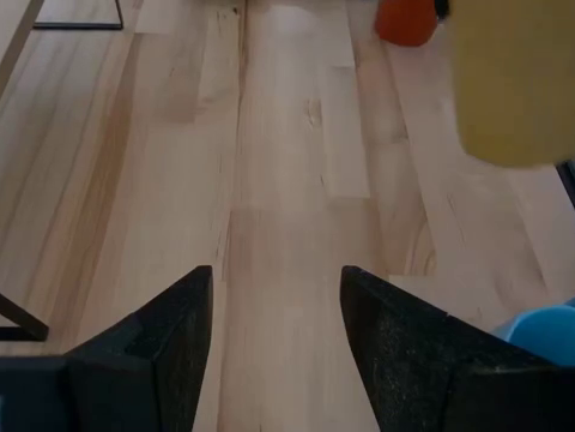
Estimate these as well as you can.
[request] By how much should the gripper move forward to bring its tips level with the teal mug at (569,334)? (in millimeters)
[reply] 100
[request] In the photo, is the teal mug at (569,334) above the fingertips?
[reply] no
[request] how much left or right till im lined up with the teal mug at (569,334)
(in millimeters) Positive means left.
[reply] -185
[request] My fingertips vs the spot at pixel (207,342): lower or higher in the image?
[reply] higher
